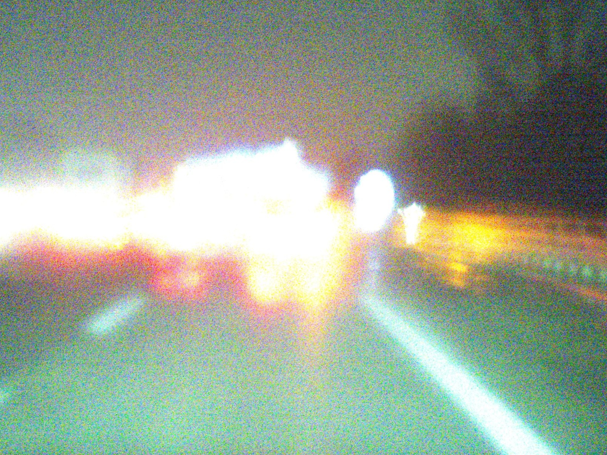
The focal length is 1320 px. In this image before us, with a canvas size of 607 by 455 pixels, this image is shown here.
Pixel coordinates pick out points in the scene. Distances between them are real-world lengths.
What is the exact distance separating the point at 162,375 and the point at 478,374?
2960 mm

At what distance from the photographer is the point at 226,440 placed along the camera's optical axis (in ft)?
28.7

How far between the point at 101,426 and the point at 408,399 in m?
2.80

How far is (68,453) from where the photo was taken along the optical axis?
8301 mm

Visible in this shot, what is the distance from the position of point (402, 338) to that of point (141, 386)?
212 inches

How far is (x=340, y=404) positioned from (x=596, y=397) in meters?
2.24

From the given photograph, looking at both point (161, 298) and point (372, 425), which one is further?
point (161, 298)

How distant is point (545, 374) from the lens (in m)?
12.5

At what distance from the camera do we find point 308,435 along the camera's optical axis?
896 cm

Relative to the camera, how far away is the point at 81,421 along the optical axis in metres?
9.26

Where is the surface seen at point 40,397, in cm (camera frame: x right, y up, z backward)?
(-208, -133, -1038)

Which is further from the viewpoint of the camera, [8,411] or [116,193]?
[116,193]

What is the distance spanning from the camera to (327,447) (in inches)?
336

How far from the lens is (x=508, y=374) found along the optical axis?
12073 millimetres

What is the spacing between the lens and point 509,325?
682 inches

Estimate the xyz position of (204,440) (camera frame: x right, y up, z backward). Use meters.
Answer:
(-0.65, -1.40, -8.70)

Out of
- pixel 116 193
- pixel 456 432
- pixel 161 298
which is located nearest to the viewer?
pixel 456 432

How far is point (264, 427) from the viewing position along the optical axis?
9.19 metres

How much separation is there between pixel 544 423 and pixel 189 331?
7692mm

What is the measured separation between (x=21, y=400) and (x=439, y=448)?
356cm

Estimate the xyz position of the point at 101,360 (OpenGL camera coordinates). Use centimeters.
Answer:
(-202, -133, -1319)

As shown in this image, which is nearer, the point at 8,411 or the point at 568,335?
the point at 8,411

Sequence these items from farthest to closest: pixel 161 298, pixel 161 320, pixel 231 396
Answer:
pixel 161 298, pixel 161 320, pixel 231 396
